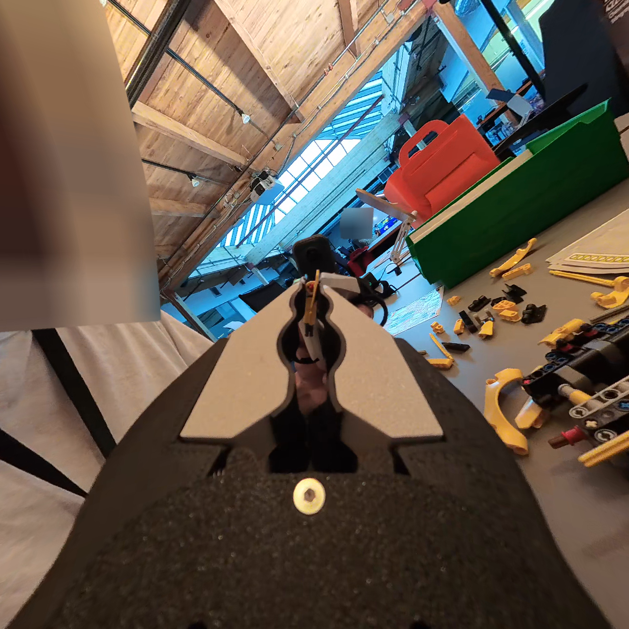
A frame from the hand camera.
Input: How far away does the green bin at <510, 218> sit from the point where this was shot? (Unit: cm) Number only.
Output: 39.5
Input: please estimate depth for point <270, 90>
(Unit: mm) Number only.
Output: 3963
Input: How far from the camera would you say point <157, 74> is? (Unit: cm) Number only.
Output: 270.3
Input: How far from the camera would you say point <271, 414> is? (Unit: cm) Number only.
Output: 6.8
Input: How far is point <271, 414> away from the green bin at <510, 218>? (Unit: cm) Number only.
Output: 47.8
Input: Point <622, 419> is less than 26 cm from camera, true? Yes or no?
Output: Yes
